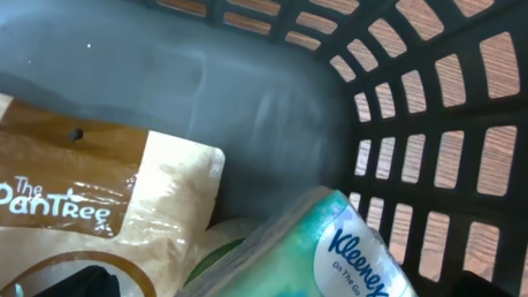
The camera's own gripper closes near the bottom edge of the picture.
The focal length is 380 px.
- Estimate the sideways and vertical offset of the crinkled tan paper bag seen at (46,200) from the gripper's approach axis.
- Left: 112 mm, down: 27 mm
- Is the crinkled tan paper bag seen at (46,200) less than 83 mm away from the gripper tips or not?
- No
